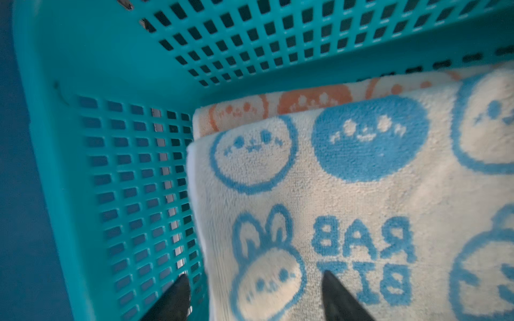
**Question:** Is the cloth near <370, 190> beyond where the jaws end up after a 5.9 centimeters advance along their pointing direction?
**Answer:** no

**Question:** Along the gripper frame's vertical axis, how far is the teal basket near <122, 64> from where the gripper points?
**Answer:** up 9.0 centimeters

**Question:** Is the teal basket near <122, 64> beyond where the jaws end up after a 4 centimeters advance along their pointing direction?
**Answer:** yes

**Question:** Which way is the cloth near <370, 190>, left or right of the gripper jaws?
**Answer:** right

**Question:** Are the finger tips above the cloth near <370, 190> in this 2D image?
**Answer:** no

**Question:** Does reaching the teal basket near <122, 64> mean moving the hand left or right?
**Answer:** left

